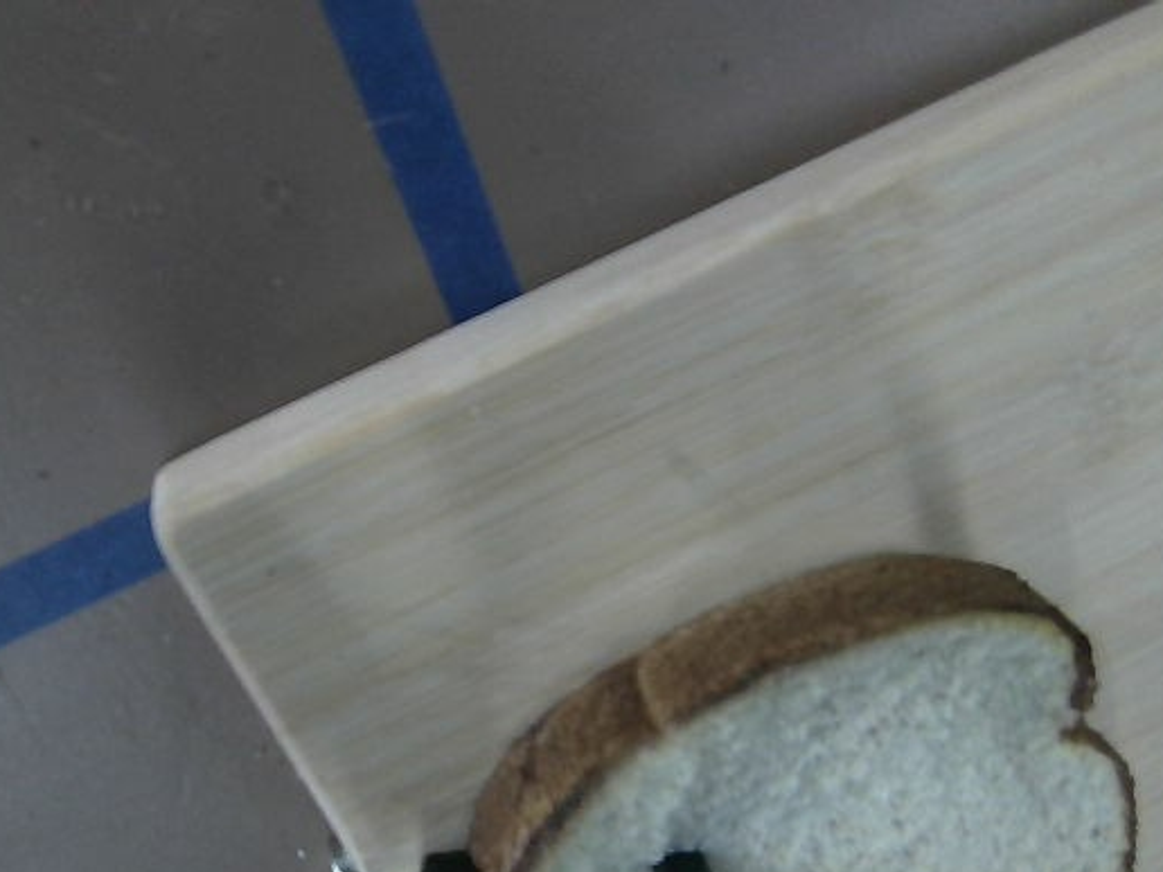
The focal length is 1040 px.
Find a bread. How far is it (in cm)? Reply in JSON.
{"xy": [864, 733], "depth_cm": 14.2}
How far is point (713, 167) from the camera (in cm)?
13.4
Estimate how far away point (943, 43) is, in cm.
13.5
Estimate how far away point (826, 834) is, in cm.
14.9
